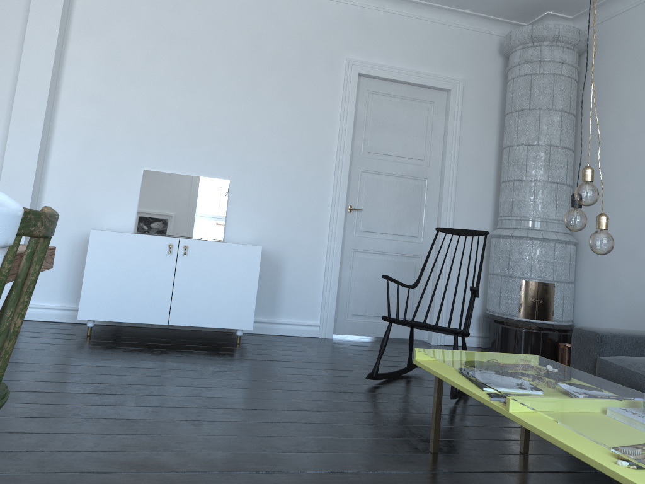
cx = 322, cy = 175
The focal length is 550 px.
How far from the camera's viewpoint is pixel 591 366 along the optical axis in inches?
117

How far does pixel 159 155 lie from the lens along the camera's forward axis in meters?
4.54

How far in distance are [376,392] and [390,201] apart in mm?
2200

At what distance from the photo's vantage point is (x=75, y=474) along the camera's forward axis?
176cm

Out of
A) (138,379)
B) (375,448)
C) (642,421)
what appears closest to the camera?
(375,448)

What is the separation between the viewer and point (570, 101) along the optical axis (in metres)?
4.85

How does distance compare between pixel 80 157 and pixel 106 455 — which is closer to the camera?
pixel 106 455

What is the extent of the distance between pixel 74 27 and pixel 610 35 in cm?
450

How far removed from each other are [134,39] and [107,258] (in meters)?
1.84

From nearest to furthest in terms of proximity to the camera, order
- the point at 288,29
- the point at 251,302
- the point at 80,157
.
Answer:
the point at 251,302 < the point at 80,157 < the point at 288,29

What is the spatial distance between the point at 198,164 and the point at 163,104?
57cm

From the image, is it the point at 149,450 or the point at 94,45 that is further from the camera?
the point at 94,45

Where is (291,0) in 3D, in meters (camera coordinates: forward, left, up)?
(4.94, 0.28, 1.56)

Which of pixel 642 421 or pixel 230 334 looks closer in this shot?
pixel 230 334

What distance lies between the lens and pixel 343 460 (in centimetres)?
209

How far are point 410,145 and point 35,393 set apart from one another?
362 cm

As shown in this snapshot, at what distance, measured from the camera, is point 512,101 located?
502cm

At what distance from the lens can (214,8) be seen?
476 cm

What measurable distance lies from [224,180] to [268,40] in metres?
1.29

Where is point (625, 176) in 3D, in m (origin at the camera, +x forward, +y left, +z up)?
(4.43, -2.42, -0.01)

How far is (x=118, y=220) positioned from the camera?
4.42m

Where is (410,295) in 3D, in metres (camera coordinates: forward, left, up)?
(5.04, -0.80, -1.09)

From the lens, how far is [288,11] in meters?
4.93
